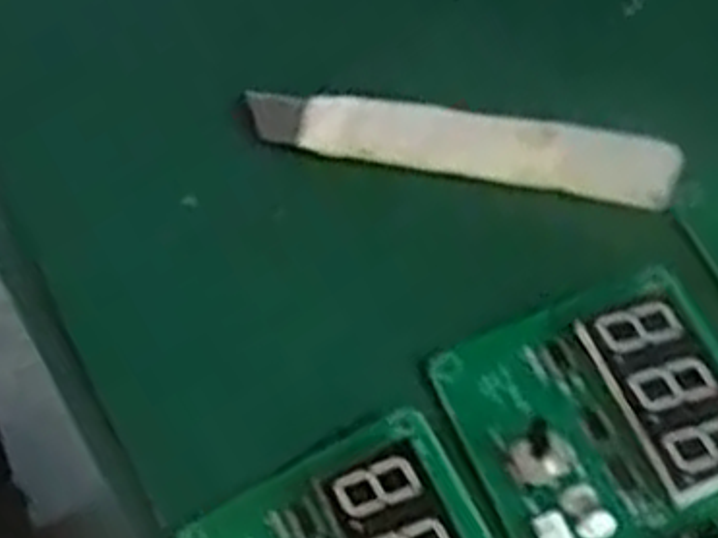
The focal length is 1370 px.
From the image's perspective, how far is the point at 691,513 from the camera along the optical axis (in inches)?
13.97

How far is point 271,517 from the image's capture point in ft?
1.220

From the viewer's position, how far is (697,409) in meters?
0.363

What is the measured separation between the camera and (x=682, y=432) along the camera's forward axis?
0.361 m

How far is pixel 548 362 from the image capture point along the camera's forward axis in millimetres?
388

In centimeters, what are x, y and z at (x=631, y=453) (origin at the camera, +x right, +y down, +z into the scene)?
(7.4, 5.0, 36.7)

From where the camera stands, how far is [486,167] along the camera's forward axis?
1.405ft

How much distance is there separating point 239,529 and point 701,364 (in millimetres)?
134

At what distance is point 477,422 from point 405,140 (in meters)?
0.101

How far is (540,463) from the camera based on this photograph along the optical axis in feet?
1.194

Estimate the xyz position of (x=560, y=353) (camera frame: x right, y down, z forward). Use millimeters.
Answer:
(57, 24, 388)

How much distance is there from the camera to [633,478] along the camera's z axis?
36.3 cm

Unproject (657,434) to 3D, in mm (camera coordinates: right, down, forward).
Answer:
(80, 44, 364)

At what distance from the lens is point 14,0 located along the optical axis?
51.4 centimetres
